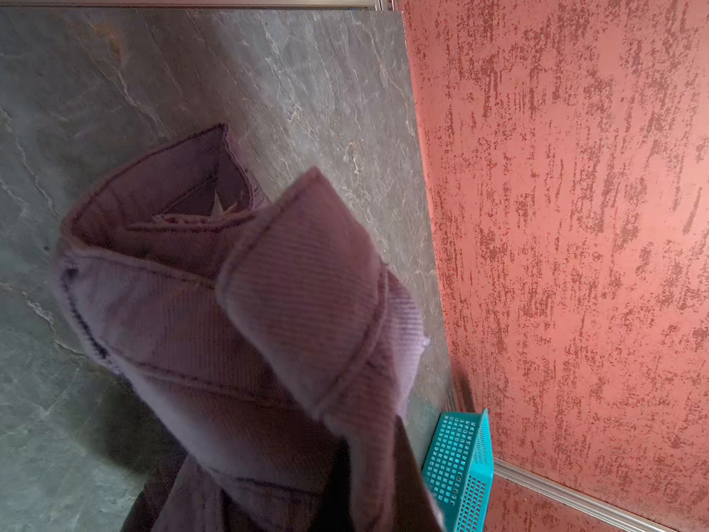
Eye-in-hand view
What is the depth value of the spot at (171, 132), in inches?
8.4 inches

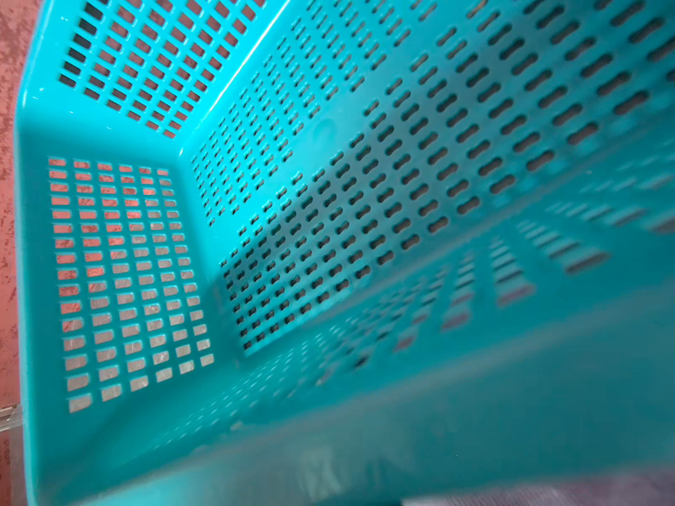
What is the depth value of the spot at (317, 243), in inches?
7.0 inches

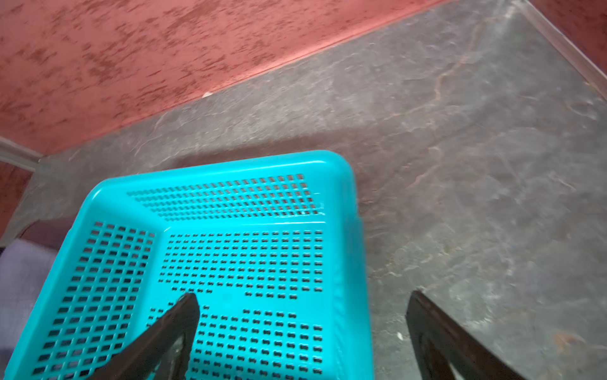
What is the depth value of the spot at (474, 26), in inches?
13.0 inches

